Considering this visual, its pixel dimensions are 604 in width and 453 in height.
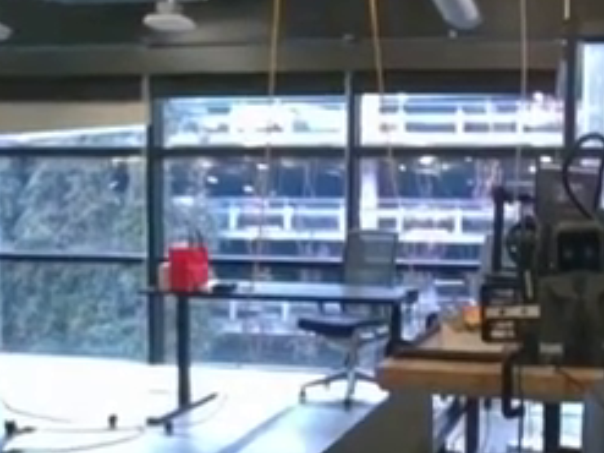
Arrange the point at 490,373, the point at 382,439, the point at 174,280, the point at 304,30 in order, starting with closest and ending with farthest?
the point at 382,439 < the point at 490,373 < the point at 174,280 < the point at 304,30

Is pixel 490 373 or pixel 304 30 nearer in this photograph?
pixel 490 373

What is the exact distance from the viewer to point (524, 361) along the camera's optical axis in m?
1.95

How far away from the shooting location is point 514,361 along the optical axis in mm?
1965

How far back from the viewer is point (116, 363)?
217.79 inches

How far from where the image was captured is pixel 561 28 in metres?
4.86

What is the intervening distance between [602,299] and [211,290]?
4186mm

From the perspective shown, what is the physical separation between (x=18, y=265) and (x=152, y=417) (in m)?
1.74

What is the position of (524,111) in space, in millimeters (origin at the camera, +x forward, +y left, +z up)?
(4893, -1407, 728)

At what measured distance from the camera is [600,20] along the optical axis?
4787 millimetres

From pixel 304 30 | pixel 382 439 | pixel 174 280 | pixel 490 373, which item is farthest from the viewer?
pixel 304 30

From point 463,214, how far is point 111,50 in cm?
261.7

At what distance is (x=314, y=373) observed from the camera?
16.927 feet

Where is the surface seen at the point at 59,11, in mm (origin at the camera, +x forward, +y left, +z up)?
(5812, 1582, 1438)

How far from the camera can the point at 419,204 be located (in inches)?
198.65

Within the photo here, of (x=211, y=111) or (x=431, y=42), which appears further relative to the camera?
(x=211, y=111)

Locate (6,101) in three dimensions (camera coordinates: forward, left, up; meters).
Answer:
(5.881, 1.958, 0.832)

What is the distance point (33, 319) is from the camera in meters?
5.77

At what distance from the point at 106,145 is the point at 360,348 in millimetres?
2217

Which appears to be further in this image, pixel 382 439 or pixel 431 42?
pixel 431 42

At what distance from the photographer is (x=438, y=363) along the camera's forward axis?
2.10 meters

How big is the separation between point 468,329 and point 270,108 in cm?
329.0

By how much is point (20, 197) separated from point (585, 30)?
3.91m
